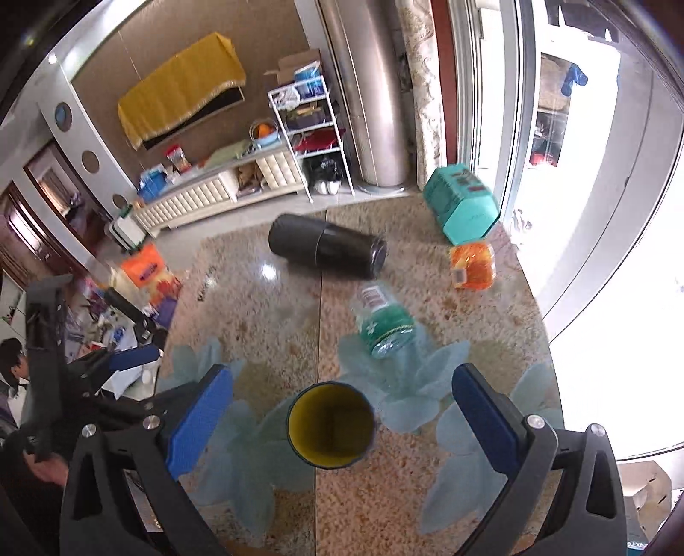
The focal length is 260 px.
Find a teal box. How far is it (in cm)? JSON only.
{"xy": [462, 208], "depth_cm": 32.8}
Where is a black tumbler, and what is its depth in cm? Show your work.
Pixel: (327, 252)
Edges: (319, 271), (333, 223)
Size in the image = √((333 - 319)² + (271 - 223)²) = 50 px
Physical size ≈ 7.3 cm
Distance from the camera = focal length × physical size / size in the image = 260 × 7.3 / 50 = 38.0 cm
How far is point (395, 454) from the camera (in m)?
0.255
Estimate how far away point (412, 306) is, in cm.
35.5
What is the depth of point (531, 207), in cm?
124.5
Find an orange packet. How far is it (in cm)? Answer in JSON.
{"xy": [473, 265], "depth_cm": 30.3}
